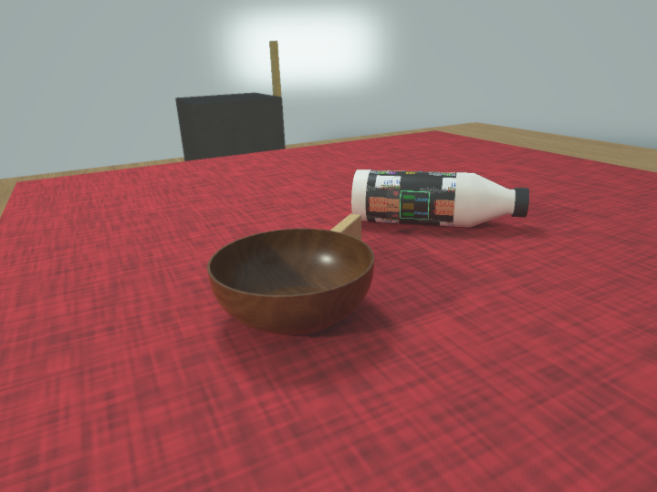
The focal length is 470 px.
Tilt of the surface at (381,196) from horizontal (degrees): 73 degrees
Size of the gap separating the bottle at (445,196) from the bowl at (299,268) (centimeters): 12.5 centimetres
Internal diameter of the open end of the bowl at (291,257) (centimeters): 11.2 centimetres
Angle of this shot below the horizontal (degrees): 22 degrees
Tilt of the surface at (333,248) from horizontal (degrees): 79 degrees
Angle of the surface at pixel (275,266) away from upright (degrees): 37 degrees
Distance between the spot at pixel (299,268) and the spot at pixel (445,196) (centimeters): 18.0 centimetres
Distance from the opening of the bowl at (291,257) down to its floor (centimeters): 4.1 centimetres
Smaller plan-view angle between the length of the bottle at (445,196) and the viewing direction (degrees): 75 degrees
